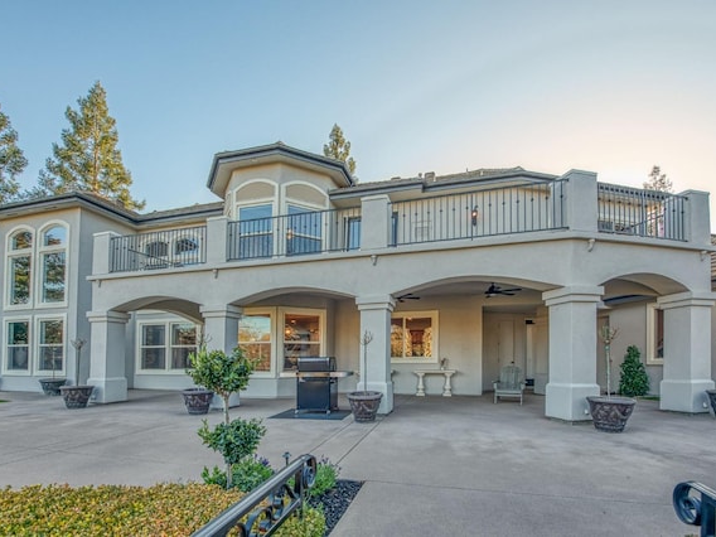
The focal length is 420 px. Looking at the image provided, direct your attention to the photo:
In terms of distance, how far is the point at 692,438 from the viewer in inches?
273

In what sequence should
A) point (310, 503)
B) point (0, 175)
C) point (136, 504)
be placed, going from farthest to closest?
1. point (0, 175)
2. point (310, 503)
3. point (136, 504)

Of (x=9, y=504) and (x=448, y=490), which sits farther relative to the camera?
(x=448, y=490)

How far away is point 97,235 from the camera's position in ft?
38.8

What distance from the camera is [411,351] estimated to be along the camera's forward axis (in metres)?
13.3

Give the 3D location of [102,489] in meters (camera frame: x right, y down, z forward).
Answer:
(-2.28, 1.97, 3.71)

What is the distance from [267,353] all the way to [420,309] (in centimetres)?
493

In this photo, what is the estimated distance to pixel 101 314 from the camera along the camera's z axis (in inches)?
452

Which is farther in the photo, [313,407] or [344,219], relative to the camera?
[344,219]

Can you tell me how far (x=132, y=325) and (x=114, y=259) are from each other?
4889 millimetres

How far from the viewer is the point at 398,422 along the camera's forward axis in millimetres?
8266

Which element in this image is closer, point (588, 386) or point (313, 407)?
point (588, 386)

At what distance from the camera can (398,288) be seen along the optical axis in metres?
8.98

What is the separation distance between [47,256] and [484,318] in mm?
15905

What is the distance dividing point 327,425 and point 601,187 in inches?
301

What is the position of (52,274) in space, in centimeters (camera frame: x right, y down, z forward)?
(-1110, 21, 1507)

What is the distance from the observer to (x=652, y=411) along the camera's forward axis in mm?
9555

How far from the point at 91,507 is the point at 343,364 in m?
10.6

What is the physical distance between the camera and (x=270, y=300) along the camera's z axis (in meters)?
12.7

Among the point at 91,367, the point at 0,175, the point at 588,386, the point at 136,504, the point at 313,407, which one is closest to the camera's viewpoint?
the point at 136,504

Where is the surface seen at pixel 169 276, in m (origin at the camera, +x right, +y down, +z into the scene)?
(-4.96, 0.22, 10.97)

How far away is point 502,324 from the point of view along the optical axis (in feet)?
49.0

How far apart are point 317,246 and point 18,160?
2088cm
